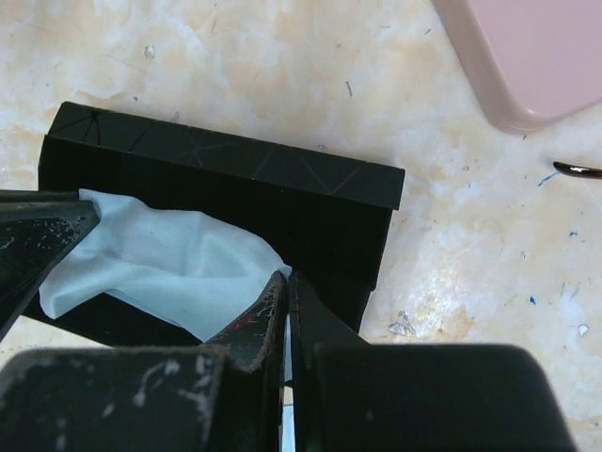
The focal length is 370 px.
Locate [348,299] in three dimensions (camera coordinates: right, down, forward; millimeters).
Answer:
(23, 34, 179)

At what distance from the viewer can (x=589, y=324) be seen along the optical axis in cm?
16.9

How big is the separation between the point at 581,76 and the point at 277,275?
136 millimetres

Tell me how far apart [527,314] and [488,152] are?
0.079 metres

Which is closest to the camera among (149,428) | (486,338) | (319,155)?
(149,428)

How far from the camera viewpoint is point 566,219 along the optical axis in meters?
0.167

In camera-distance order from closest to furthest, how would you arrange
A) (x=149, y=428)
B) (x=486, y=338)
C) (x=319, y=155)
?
(x=149, y=428)
(x=319, y=155)
(x=486, y=338)

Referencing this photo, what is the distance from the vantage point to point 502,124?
0.161 m

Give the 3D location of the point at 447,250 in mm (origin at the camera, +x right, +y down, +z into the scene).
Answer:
(70, 10, 176)

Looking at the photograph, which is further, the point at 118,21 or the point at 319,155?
the point at 118,21

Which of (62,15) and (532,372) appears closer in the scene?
(532,372)

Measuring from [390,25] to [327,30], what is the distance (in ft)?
0.097

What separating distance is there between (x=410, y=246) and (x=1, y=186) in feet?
0.749

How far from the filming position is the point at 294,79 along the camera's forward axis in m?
0.180

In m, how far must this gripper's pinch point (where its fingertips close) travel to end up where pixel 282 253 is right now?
0.027

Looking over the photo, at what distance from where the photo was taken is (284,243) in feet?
0.572

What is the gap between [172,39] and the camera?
0.187 metres

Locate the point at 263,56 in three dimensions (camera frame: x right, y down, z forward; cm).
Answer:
(-1.8, -8.5, 18.1)

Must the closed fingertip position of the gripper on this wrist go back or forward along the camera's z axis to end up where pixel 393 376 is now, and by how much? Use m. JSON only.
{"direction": "back", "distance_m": 0.117}

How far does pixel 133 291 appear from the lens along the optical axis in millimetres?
165

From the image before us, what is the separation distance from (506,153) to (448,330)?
0.289ft

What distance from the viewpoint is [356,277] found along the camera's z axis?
0.175 m

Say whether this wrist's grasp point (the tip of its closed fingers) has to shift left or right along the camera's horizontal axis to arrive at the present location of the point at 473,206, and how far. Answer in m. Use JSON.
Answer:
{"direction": "right", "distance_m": 0.085}

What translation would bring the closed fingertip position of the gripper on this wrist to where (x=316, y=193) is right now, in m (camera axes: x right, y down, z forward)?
(0.010, -0.035, 0.002)

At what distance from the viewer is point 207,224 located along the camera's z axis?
0.526 ft

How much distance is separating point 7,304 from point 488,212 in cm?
20.2
